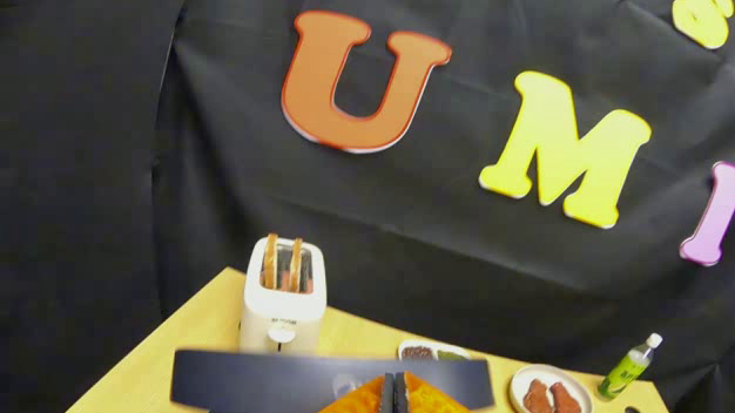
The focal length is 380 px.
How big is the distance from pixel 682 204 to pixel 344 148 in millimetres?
766

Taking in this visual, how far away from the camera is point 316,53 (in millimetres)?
679

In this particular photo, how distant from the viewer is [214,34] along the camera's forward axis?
65.2cm

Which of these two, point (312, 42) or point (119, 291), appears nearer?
point (312, 42)

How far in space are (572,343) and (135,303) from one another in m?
1.110

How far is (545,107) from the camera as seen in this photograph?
0.661 metres

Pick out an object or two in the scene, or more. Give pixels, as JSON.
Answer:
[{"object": "cooker lid", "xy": [331, 381]}]

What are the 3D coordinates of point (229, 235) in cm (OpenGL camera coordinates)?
(-31.8, -7.2, -81.8)

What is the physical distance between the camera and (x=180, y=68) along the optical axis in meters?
0.671

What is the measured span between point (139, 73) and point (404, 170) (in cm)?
58.8

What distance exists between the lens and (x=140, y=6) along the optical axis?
1.677 feet

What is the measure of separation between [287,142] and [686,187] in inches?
34.90

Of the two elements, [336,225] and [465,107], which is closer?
[465,107]

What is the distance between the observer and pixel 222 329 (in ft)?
1.944

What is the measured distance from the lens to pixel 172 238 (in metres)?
0.824

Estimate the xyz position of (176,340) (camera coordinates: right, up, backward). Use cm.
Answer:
(-32.2, -24.4, -52.6)

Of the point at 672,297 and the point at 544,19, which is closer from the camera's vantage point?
the point at 544,19

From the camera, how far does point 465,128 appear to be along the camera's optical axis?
699 millimetres
